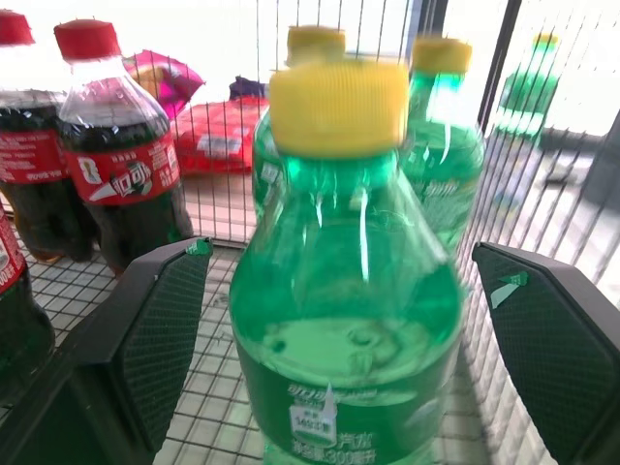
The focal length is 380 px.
Tell me the distance from the viewpoint to point <194, 330>. Roughly is fine.
87 mm.
Looking at this photo, what's the depth of point <247, 448>? Roughly is fine.
176 mm.
How far away does point <511, 361> sit from the point where this was shot? Roughly is fine.
83 mm.
